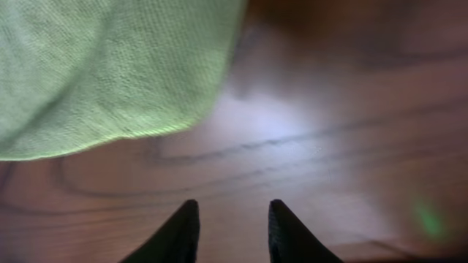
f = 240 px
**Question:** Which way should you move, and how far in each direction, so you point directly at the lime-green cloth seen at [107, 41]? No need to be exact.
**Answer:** left 0.06m, up 0.06m

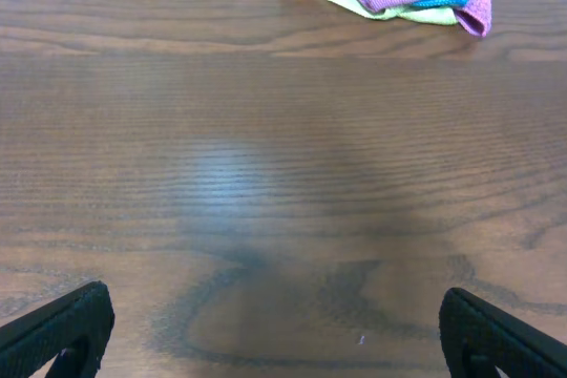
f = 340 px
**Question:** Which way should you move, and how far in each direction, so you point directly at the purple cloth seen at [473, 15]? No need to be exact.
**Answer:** right 0.18m, up 0.09m

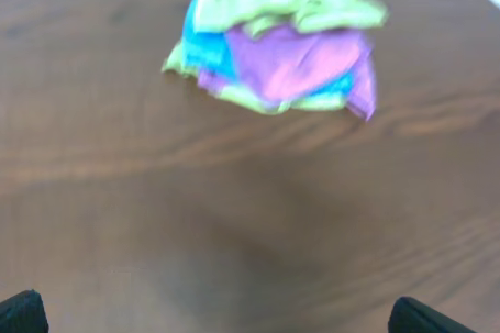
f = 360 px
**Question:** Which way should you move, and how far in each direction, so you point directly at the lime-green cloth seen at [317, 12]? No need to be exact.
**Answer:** right 0.09m, up 0.09m

